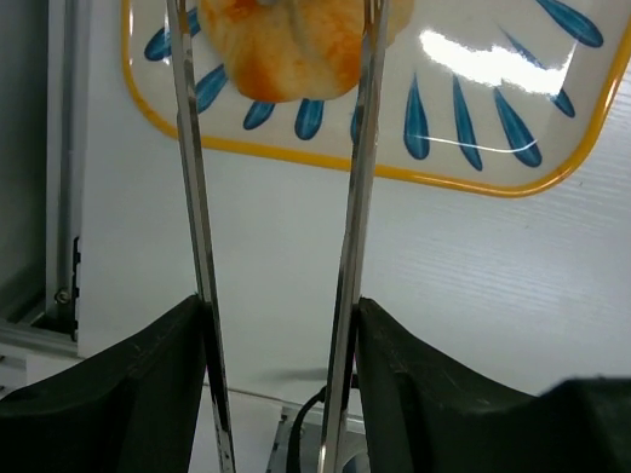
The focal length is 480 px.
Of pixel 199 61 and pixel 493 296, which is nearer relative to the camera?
pixel 199 61

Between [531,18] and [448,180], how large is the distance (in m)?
0.096

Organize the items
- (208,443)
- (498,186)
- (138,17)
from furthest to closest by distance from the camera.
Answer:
(208,443), (498,186), (138,17)

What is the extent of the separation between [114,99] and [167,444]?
233mm

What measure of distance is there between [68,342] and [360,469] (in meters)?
0.243

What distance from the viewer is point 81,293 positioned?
33.0 centimetres

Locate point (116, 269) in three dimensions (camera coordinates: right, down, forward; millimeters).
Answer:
(-137, 23, 322)

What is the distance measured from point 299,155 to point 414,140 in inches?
2.71

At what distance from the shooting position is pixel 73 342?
1.151 ft

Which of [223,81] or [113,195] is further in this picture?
[113,195]

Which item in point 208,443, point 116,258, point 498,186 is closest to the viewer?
point 498,186

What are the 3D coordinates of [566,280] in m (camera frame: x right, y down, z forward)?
(0.167, 0.029, 0.319)

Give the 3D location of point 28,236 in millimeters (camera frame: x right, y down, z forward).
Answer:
(-248, 0, 401)

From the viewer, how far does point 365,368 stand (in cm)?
12.6

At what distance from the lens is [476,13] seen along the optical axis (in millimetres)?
258

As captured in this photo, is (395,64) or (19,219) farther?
(19,219)

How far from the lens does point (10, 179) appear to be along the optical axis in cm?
36.0

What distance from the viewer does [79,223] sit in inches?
12.42

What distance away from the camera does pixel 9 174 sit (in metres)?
0.357

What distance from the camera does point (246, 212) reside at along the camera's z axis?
30.4 cm

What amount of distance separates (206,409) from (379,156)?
224mm

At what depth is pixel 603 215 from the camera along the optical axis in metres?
0.302

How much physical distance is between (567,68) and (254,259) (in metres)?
0.217
